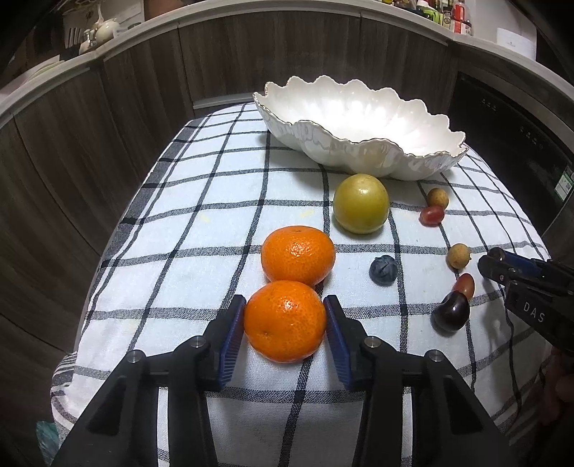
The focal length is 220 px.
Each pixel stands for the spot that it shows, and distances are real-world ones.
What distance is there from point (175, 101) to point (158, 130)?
153 millimetres

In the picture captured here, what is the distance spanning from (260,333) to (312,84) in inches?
15.20

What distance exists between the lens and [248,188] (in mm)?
215

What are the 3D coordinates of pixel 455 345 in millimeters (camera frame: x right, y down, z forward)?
(123, 72, 110)

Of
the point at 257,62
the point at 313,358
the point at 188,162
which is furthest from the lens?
the point at 257,62

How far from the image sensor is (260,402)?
0.102 meters

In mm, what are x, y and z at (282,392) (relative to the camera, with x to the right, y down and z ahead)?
(-1, 84, 106)

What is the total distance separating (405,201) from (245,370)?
0.212 metres

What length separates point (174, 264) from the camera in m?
0.160

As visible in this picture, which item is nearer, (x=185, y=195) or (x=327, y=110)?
(x=185, y=195)

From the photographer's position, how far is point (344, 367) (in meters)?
0.071

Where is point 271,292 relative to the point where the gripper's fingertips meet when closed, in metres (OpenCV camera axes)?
(-0.006, -0.011, -0.024)

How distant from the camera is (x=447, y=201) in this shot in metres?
0.179

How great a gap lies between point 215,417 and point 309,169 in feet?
0.793

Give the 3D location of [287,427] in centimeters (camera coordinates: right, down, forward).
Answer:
(0.2, 10.2, 9.2)

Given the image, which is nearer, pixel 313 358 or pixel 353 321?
pixel 353 321

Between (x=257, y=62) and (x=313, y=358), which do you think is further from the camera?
(x=257, y=62)

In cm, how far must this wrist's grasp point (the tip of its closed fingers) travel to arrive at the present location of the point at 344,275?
5.1

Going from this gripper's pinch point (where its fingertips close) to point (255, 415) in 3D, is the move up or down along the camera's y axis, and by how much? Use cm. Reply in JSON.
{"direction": "down", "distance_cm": 6.2}

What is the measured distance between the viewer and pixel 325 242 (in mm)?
132

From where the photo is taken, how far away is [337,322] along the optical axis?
9.2 centimetres

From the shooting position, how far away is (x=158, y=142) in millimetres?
748

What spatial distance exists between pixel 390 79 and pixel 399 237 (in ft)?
2.459

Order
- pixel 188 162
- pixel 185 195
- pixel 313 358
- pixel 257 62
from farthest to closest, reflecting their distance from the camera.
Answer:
1. pixel 257 62
2. pixel 188 162
3. pixel 185 195
4. pixel 313 358

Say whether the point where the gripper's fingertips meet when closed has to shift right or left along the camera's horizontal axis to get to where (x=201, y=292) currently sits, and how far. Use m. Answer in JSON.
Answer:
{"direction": "left", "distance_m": 0.059}

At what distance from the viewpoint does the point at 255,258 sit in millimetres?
164

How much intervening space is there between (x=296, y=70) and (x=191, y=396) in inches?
31.98
